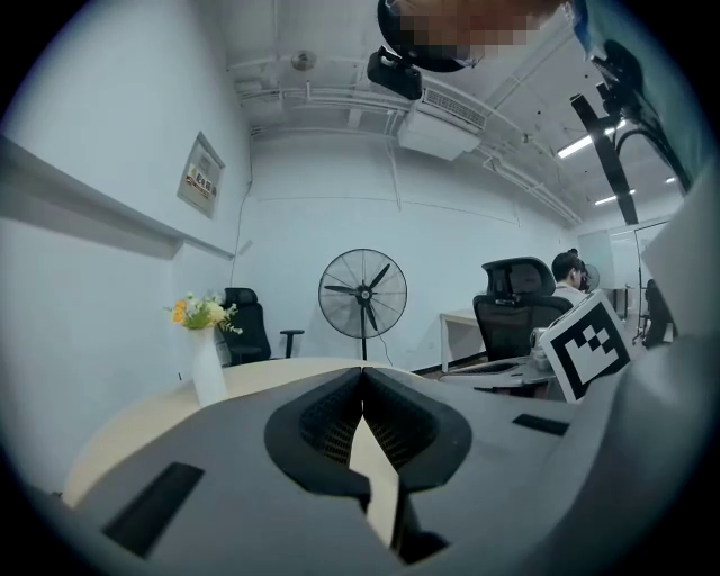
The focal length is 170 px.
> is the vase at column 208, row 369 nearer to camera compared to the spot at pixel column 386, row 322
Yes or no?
yes
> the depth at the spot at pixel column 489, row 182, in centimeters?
approx. 238 centimeters
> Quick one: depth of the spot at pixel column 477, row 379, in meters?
approx. 0.15 meters
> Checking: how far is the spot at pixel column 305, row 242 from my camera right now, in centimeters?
approx. 176 centimeters
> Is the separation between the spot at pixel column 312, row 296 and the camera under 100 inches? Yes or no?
yes
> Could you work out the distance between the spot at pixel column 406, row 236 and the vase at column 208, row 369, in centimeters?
approx. 210 centimeters
